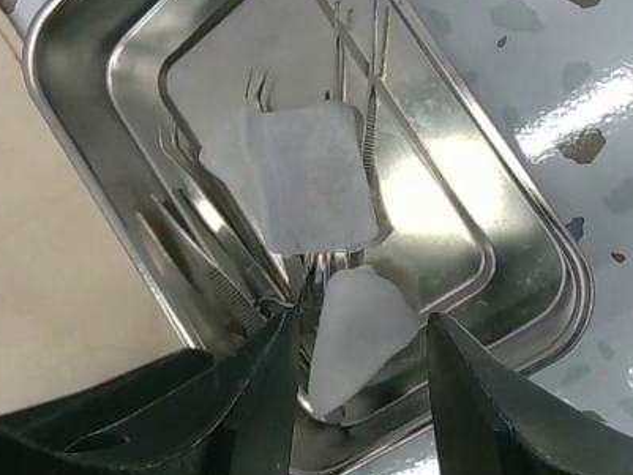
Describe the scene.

A shiny metal tray holds slim metal instruments and two pieces of white, gauze-like material. It sits on a pale speckled surface, with a beige area to the left. Black gripper fingers reach in from the bottom.

What's the range from the camera to the surface at column 477, row 27 in inches? Leave out the unit.

10.1

how far away is the surface at column 71, row 347 from the camera in this shot
Measure in inches. Leave out the unit.

13.6

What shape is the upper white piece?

It is roughly square, with uneven edges.

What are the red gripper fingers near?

They're black, and they're near a white piece of material.

Is the surface at column 480, row 280 less than 6 in from the camera? Answer yes or no.

No

Guess how far the steel tray at column 86, row 7 is from the lens. Measure in inches. Leave out the unit.

11.4

